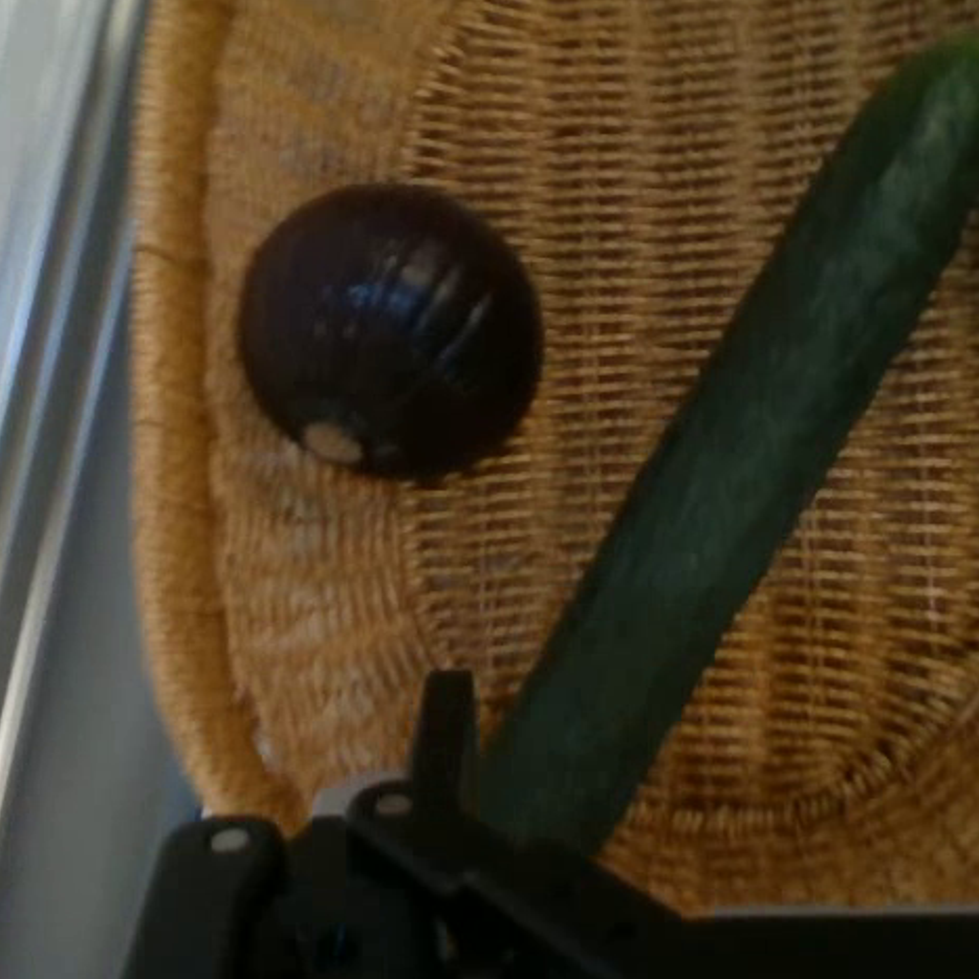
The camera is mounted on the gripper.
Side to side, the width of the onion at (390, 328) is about 3.1 inches.
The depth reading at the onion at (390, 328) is 12.0 inches.
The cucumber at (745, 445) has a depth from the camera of 11.5 inches.
